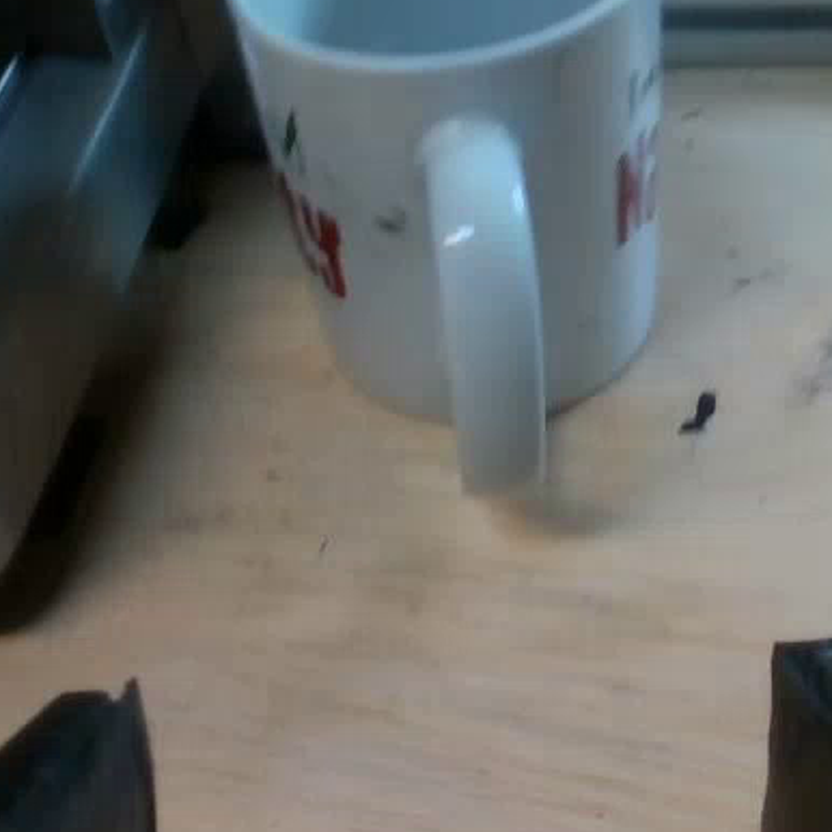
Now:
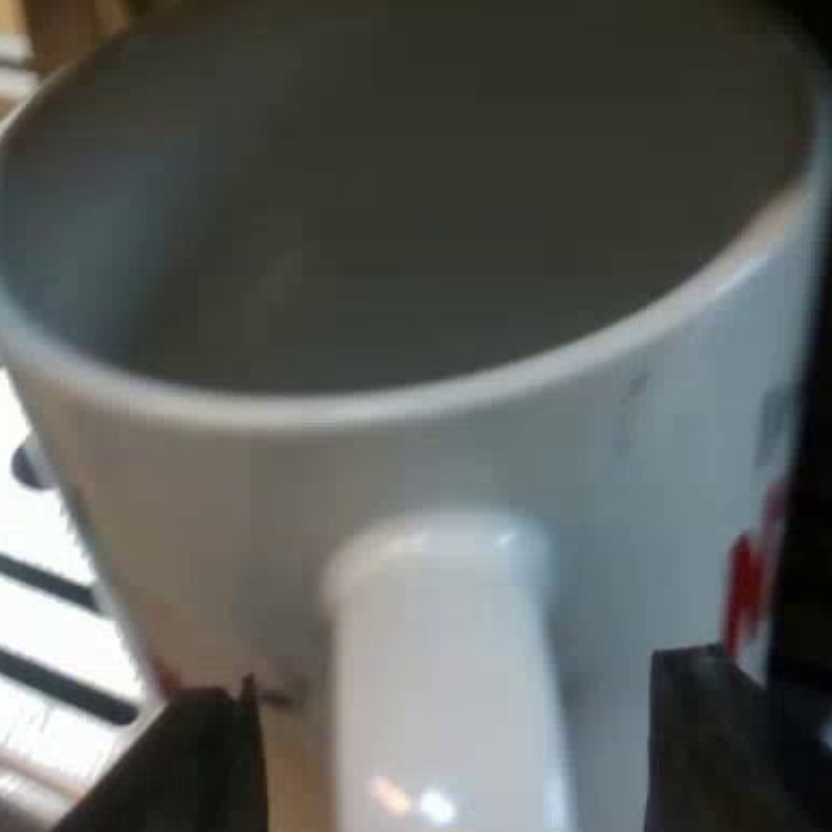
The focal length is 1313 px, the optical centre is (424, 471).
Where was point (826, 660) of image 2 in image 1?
out of view
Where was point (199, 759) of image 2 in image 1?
on the gripper
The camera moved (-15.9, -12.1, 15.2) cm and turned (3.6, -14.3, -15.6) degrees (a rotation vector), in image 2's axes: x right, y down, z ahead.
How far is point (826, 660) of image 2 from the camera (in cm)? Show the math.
Same point in image 1: out of view, so can't triangulate
Depth by eye: about 19.6 cm
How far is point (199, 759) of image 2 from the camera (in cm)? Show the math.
Same point in image 1: it moves with the camera, so can't triangulate
Depth by eye: about 10.7 cm
